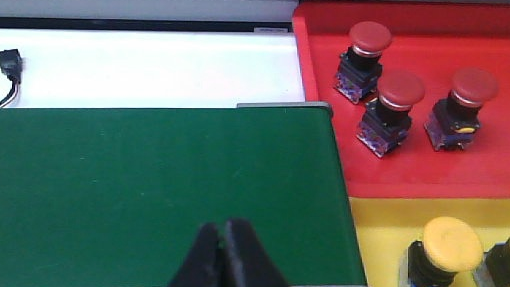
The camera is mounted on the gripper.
Taking x to grow rightward, would the offset dx = x_centre - x_object for the red button seen at (400, 87) be positive or negative? negative
Would a small pan to the left move the red button seen at (400, 87) closer to the edge of the picture? yes
